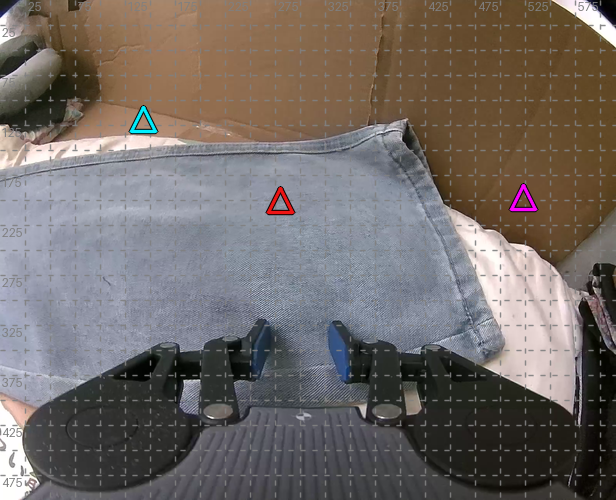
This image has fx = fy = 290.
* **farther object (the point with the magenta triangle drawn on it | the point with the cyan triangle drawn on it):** the point with the cyan triangle drawn on it
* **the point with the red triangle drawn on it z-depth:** 20.3 centimetres
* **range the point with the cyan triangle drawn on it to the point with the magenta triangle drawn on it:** 45.5 centimetres
